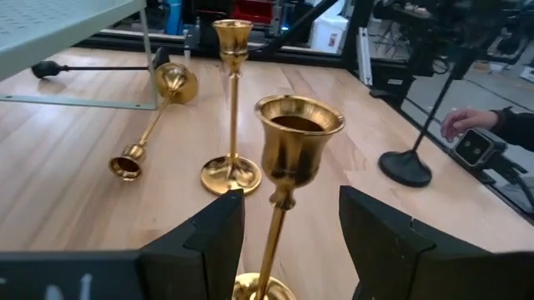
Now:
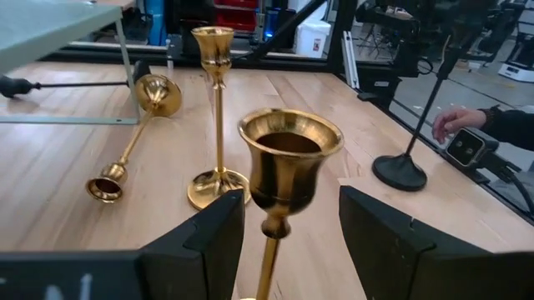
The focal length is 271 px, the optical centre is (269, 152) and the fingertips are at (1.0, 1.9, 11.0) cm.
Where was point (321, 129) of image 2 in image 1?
[326, 114]
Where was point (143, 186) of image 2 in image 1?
[160, 167]
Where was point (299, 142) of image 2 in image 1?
[306, 123]
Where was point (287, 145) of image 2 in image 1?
[295, 125]
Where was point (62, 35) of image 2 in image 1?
[92, 24]
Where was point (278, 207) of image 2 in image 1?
[285, 180]
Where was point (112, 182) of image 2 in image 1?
[132, 162]
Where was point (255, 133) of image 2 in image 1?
[269, 115]
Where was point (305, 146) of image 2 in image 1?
[311, 127]
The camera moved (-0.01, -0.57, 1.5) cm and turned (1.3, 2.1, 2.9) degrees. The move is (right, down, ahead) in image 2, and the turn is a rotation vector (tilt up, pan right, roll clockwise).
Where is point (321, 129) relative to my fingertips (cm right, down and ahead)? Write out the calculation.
Same point in image 1: (326, 114)
Lens distortion: small
With the camera's turn undone = (326, 114) rotated by (-1.3, -2.1, -2.9) degrees = (314, 118)
Parallax in y = 118 − 129 = -11 px
Pixels from centre = 118 − 152 = -34 px
Depth = (focal length × move down − pixels from centre × move ahead) ÷ parallax = (271 × (-0.57) − (-34) × 1.5) ÷ (-11) = (-154.47 − (-51)) ÷ (-11) = -103.47 ÷ (-11) = 9.4 cm
Right of the camera = (x − centre x) × depth ÷ focal length = (321 − 269) × 9.4 ÷ 271 = 1.8 cm
Down from the camera = (y − centre y) × depth ÷ focal length = (129 − 152) × 9.4 ÷ 271 = -0.8 cm
From the fingertips = (right, down, depth) − fingertips = (1.8, -0.8, 9.4) − (1.0, 1.9, 11.0) = (0.8, -2.7, -1.6) cm
Would the fingertips close on that exact spot? no
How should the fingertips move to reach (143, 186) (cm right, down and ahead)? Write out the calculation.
Same point in image 1: (160, 167)
Lens distortion: small
With the camera's turn undone = (160, 167) rotated by (-1.3, -2.1, -2.9) degrees = (149, 179)
Parallax in y = 179 − 186 = -7 px, too small to triangulate
Depth ≈ 28.4 cm
Right of the camera = (x − centre x) × depth ÷ focal length = (143 − 269) × 28.4 ÷ 271 = -13.2 cm
Down from the camera = (y − centre y) × depth ÷ focal length = (186 − 152) × 28.4 ÷ 271 = 3.6 cm
From the fingertips = (right, down, depth) − fingertips = (-13.2, 3.6, 28.4) − (1.0, 1.9, 11.0) = (-14.2, 1.7, 17.4) cm
Would the fingertips close on that exact spot? no
